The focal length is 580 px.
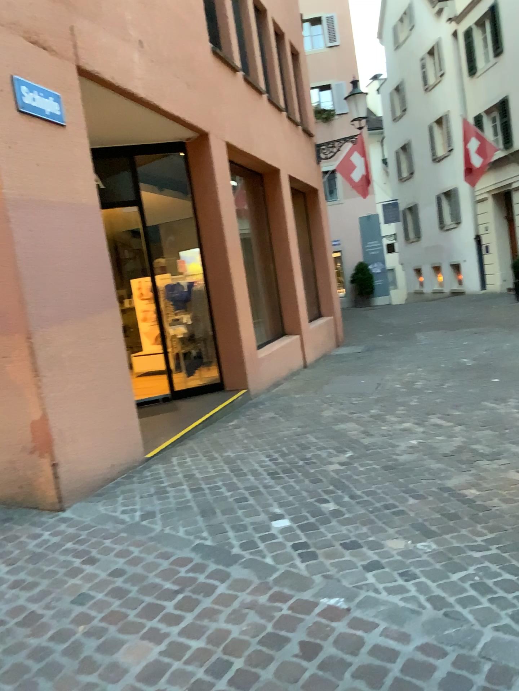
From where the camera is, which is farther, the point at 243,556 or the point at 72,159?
the point at 72,159

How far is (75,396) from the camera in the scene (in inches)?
145

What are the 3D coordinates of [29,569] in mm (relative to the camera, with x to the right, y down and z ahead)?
(-1065, 1081, 2689)

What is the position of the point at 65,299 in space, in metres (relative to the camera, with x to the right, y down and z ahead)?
(-1.23, -0.24, 3.67)

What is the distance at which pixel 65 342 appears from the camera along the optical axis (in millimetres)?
3635

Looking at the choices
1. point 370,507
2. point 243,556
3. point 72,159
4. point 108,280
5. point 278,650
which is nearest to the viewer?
point 278,650

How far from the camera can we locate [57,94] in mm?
3809

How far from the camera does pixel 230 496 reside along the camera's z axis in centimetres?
336

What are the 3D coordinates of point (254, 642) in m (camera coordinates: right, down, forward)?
(-0.01, 1.05, 1.98)

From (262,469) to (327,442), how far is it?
0.78 meters

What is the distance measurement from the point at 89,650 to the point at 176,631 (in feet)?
1.01

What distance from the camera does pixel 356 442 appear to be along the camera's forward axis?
4.37 m

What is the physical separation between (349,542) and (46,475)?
1.79 meters

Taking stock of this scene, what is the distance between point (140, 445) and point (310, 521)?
6.45ft

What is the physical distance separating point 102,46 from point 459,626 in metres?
4.41

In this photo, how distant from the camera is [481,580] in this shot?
7.32 ft

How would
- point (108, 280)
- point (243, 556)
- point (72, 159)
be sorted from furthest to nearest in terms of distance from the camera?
point (108, 280), point (72, 159), point (243, 556)

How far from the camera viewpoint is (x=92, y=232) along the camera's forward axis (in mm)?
4043

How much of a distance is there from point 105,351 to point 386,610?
8.61ft

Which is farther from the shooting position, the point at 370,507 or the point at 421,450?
the point at 421,450

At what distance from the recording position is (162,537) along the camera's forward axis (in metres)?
2.88

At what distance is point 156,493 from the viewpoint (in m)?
3.50

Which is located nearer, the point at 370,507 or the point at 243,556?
the point at 243,556
